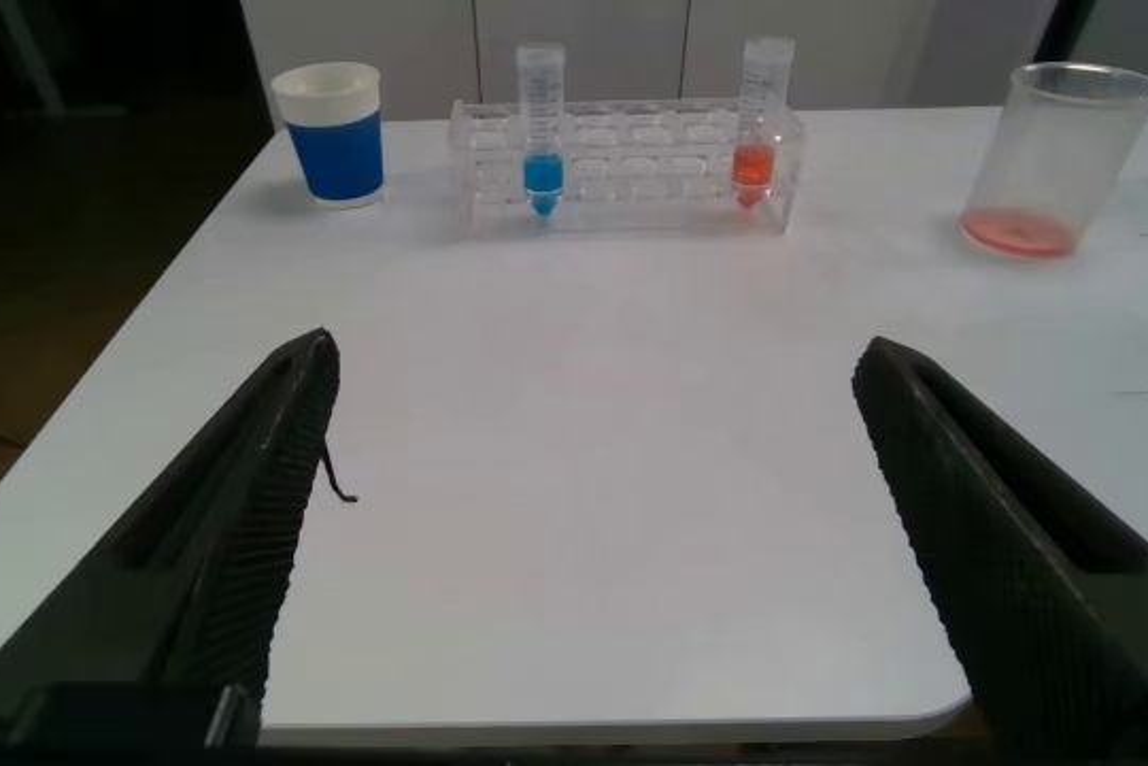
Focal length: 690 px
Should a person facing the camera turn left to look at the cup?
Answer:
No
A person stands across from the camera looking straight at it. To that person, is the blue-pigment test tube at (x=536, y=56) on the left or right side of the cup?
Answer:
Left
